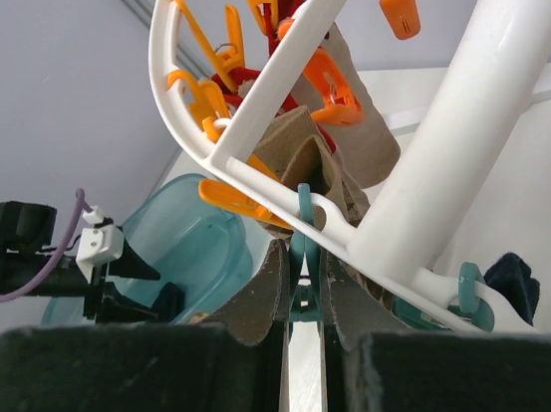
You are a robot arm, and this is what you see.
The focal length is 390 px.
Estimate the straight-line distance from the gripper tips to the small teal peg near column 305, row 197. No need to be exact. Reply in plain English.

About 3 cm from the small teal peg near column 305, row 197.

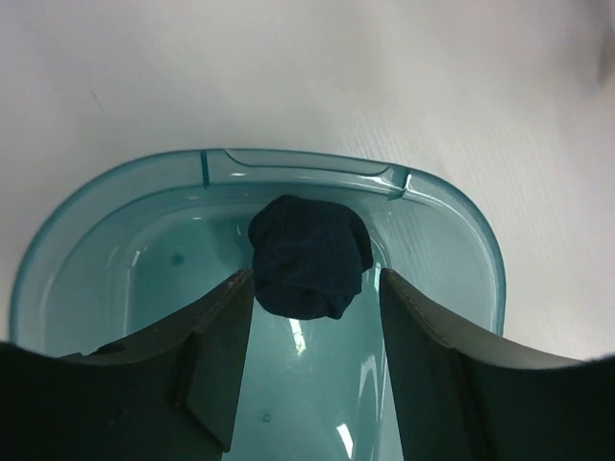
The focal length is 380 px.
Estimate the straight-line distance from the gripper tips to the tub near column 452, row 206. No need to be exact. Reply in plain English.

About 10 cm from the tub near column 452, row 206.

